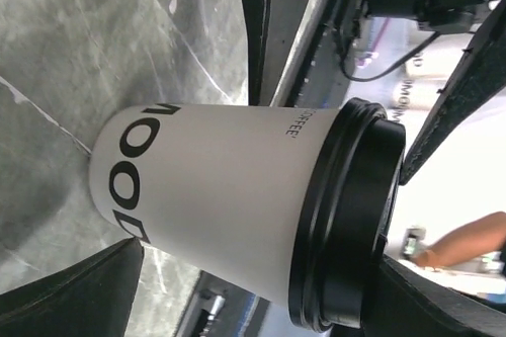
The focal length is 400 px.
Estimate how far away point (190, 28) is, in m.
0.209
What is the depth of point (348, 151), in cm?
12.3
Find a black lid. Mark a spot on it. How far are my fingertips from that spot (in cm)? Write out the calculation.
Where the fingertips would meet: at (244, 251), depth ≈ 14.9 cm
Black lid: at (344, 222), depth ≈ 11.8 cm
Ahead = object depth − fingertip depth = 11.8 − 14.9 = -3.1 cm
Right of the fingertips ≈ 3.1 cm
Down from the fingertips ≈ -1.2 cm
Straight-line distance = √(ahead² + right² + down²) = √((-3.1)² + 3.1² + (-1.2)²) = 4.5 cm
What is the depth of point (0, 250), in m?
0.142
